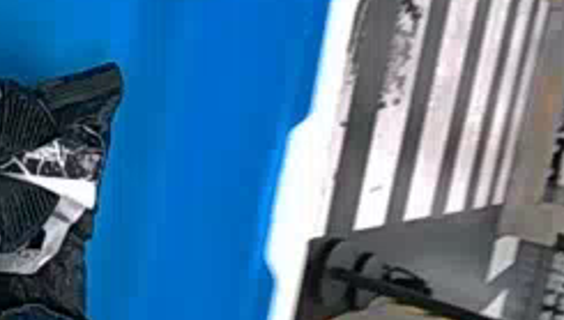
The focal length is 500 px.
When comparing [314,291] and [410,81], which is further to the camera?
[410,81]

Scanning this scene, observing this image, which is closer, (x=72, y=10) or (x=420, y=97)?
(x=72, y=10)

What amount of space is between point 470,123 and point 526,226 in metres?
3.125

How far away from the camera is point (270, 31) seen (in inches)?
9.91

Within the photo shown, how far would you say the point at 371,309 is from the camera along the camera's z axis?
2.850 m

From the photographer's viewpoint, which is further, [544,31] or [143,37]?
[544,31]

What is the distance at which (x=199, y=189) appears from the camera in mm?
268

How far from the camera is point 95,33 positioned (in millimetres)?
239

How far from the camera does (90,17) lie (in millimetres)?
235

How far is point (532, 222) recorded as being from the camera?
651.2 centimetres

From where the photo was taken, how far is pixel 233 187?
259 mm

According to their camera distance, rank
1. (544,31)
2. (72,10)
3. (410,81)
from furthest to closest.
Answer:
(544,31) → (410,81) → (72,10)

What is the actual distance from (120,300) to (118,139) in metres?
0.095

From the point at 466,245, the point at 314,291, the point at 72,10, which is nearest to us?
the point at 72,10

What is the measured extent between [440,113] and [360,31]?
4.578ft

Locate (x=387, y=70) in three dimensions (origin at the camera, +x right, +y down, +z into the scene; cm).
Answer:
(50.3, -43.7, 252.0)

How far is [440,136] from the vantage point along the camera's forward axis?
11.418ft

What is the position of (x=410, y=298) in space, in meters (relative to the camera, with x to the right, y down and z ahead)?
(0.542, 0.593, 2.217)

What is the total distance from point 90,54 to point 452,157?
151.33 inches

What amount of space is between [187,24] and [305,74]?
0.242 feet

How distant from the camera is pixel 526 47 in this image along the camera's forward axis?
5.312 metres

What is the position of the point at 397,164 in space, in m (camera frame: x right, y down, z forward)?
(0.629, 0.027, 2.898)

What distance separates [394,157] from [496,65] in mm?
2024
